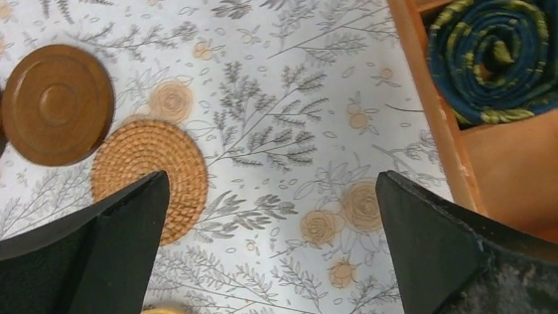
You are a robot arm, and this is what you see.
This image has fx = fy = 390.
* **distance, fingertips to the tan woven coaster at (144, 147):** 211 mm.
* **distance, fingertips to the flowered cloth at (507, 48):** 198 mm.
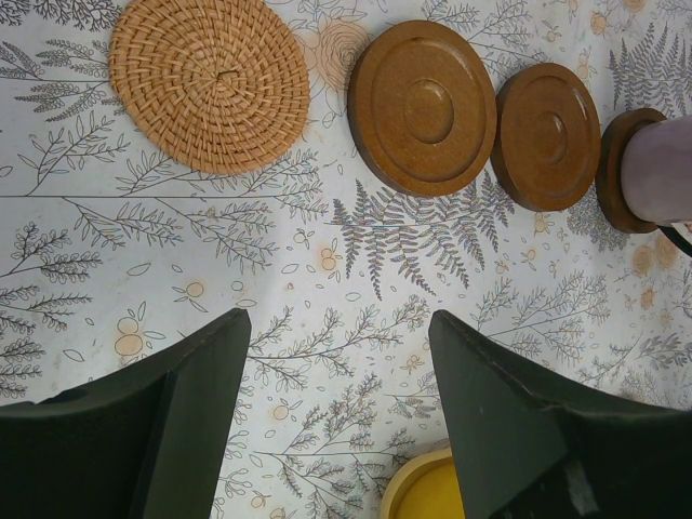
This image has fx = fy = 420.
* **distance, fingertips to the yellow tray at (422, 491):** 198 mm.
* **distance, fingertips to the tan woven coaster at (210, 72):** 150 mm.
